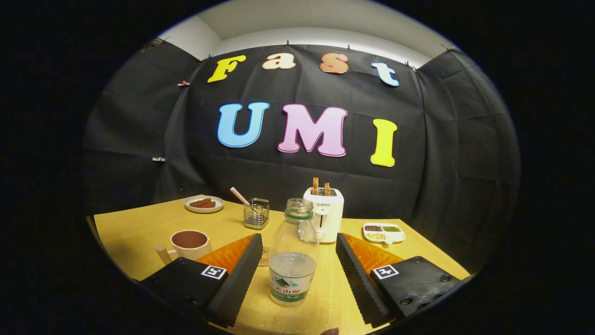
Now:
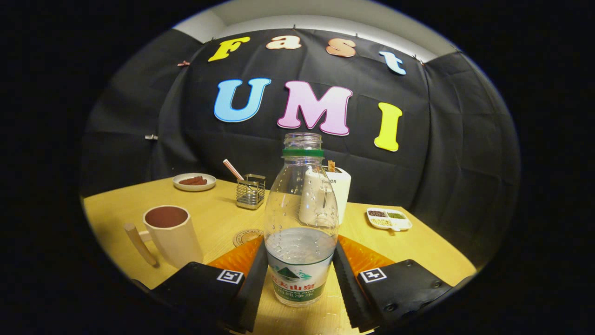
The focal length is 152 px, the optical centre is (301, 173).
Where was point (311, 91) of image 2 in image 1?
[308, 114]
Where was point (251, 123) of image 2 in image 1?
[253, 148]
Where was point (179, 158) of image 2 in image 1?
[187, 180]
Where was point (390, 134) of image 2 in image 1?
[386, 150]
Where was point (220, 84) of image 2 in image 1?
[221, 108]
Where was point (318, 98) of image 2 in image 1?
[314, 121]
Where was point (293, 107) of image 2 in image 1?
[292, 131]
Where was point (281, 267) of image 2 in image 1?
[278, 278]
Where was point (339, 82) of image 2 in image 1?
[334, 101]
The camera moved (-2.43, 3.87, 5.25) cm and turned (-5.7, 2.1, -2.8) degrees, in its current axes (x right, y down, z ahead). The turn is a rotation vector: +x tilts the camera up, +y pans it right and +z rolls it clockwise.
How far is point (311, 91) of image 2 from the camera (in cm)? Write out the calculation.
Match in image 1: (308, 114)
Lens distortion: too large to triangulate
Depth by eye ≈ 64.4 cm
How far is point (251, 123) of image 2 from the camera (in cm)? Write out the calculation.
Match in image 1: (253, 148)
Lens distortion: too large to triangulate
Depth by eye ≈ 68.9 cm
